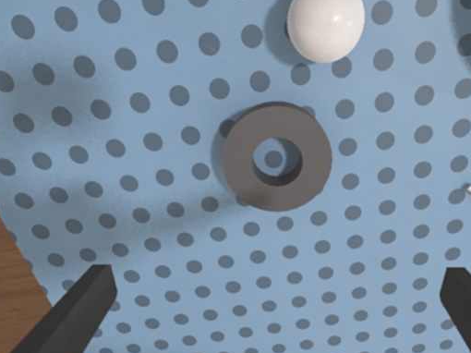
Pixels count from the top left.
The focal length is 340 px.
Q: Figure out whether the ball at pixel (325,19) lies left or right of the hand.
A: right
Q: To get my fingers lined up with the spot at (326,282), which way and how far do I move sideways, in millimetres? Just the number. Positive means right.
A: +38
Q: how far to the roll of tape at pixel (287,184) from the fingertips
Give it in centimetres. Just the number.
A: 11.2
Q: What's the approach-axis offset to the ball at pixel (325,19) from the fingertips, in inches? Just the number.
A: 3.6
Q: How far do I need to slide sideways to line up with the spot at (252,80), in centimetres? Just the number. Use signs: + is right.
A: -1.7
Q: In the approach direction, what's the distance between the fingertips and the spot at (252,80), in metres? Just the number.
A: 0.130
